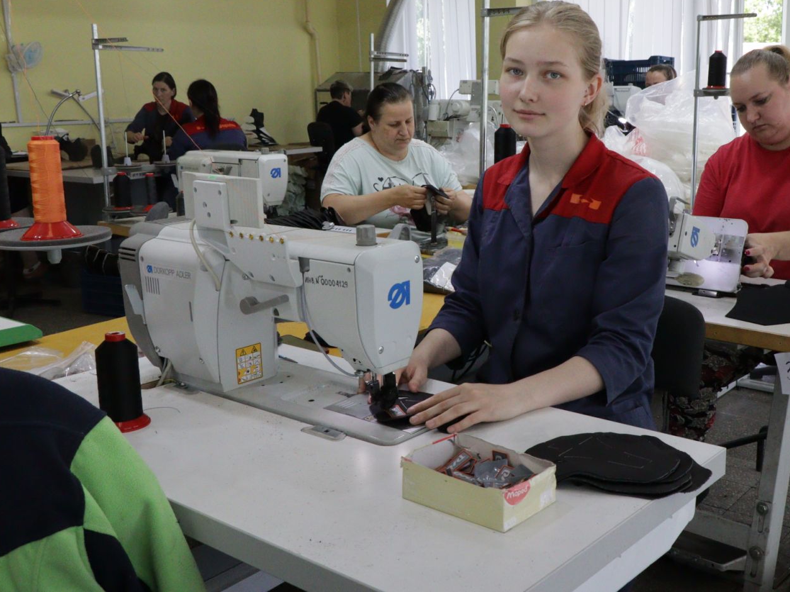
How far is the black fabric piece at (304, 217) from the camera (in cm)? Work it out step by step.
Endpoints: (265, 219), (340, 219)
Real size ≈ 21.4 cm
Apparent size = 340 − 265 = 75 px
Focal length ≈ 830 px
Distance = focal length × real size / apparent size = 830 × 21.4 / 75 = 236.8 cm
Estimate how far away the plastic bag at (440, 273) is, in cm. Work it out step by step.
Endpoints: (447, 246), (446, 294)
Real size ≈ 13.2 cm
Apparent size = √((447 − 446)² + (294 − 246)²) = 48 px
Distance = focal length × real size / apparent size = 830 × 13.2 / 48 = 228.2 cm
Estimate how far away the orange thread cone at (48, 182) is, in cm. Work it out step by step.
Endpoints: (50, 135), (50, 240)
Real size ≈ 16.3 cm
Apparent size = 240 − 135 = 105 px
Distance = focal length × real size / apparent size = 830 × 16.3 / 105 = 128.8 cm
